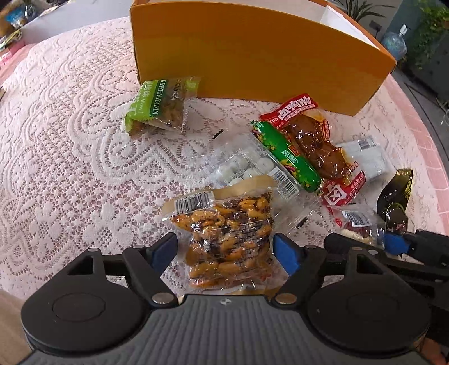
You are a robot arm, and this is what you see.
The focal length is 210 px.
> Suppose the green raisin packet @ column 157, row 105 and a cup placed at the exact middle of the image trade positions. Which way does the green raisin packet @ column 157, row 105 travel, right or left?
a. right
b. left
a.
> After the wrist spins the camera half a turn around its viewing axis, where would the green sausage be relative to the green raisin packet @ column 157, row 105: left or right?
a. left
b. right
a.
> If someone behind the camera can't find the white sachet @ column 368, row 159, should I say check to the right or left of the green sausage?
a. right
b. left
a.
